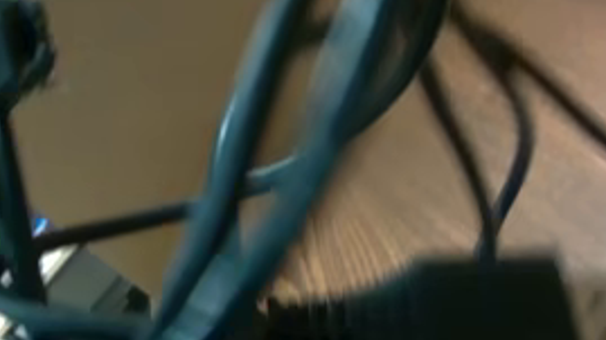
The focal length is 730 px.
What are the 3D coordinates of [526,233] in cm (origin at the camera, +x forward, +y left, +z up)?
(47.7, -13.1, -3.8)

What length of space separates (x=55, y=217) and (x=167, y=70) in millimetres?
228

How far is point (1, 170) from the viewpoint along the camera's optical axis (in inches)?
5.08

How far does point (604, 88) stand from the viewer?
0.505 metres

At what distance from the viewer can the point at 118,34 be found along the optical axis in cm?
78.3

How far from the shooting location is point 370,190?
0.652m

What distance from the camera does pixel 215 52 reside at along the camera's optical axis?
2.644 ft

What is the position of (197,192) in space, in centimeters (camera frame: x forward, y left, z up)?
(86.1, 12.7, -2.6)

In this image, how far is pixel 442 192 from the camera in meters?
0.568

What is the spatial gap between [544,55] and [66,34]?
480mm

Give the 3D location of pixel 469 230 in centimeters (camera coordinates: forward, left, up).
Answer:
(51.9, -10.7, -4.0)

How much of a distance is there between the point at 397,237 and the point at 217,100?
0.328 m

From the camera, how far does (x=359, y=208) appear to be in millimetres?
647

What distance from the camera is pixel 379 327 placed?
0.104 meters

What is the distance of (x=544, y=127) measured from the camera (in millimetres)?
527
